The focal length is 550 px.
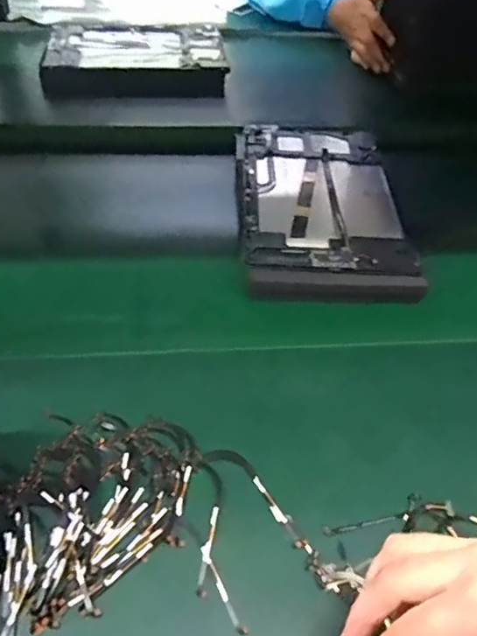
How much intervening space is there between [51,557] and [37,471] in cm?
5.9

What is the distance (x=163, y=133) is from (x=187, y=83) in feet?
0.476

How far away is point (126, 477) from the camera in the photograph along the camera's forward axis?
35.2 cm

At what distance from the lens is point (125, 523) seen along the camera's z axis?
1.082 ft

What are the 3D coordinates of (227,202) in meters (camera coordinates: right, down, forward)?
(-0.013, -0.136, 0.645)

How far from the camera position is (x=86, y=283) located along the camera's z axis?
20.27 inches

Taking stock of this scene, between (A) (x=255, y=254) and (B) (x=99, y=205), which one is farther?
(B) (x=99, y=205)

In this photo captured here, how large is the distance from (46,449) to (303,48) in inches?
28.94

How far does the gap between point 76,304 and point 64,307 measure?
1.1cm

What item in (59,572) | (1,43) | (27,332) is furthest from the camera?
(1,43)

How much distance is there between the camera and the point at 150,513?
33.6 cm

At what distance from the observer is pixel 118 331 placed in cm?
45.9

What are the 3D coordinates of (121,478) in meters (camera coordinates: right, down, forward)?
(-0.076, 0.104, 0.352)

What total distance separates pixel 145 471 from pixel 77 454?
47 mm

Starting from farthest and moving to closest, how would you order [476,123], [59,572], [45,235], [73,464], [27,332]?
[476,123], [45,235], [27,332], [73,464], [59,572]

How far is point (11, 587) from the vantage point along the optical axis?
30.2cm

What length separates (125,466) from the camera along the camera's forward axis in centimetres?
35.7

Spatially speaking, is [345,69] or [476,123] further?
[345,69]

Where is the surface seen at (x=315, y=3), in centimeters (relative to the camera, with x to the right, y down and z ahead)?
(11.7, -48.1, 83.6)

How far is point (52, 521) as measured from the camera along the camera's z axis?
0.328 meters

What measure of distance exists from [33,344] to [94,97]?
0.452 meters

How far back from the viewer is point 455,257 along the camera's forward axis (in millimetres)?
507

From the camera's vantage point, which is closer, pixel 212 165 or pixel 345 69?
pixel 212 165
